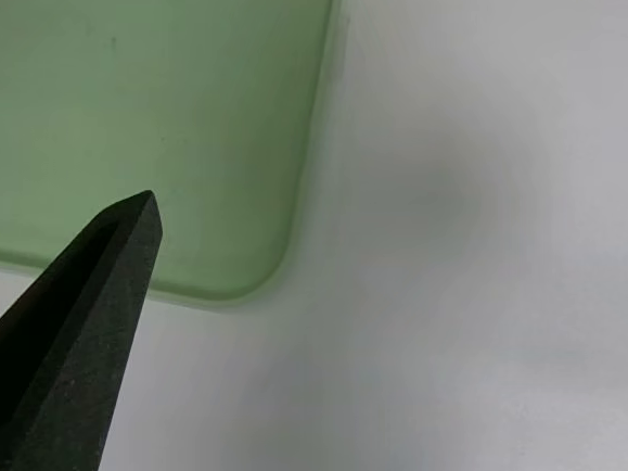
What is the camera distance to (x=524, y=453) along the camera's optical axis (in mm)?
289

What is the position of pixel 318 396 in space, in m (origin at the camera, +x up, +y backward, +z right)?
(-0.071, -0.309, 0.003)

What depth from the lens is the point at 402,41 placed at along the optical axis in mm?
321

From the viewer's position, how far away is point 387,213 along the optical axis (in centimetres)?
31.3

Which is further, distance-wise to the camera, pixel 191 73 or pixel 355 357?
pixel 191 73

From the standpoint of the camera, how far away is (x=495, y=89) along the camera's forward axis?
0.31m

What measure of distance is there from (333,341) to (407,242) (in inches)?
2.14

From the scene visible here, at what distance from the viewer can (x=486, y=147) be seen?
0.31 meters

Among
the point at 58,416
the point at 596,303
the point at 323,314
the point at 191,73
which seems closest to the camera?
the point at 58,416

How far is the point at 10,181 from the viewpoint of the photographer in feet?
1.15

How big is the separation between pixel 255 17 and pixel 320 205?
0.312ft

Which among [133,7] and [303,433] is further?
[133,7]

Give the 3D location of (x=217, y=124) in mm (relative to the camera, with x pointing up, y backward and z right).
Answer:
(52, -332, -44)

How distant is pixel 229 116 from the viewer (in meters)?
0.33

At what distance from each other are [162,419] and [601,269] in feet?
0.67

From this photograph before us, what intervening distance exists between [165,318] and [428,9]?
0.611ft

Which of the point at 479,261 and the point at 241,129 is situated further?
the point at 241,129

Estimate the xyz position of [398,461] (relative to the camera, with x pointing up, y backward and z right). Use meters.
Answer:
(-0.097, -0.299, 0.037)

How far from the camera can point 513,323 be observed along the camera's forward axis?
0.971 ft

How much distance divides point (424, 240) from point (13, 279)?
196 mm

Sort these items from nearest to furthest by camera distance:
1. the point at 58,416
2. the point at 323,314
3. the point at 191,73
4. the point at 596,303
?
the point at 58,416
the point at 596,303
the point at 323,314
the point at 191,73

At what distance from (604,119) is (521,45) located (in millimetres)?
50

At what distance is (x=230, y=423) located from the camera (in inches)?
12.45
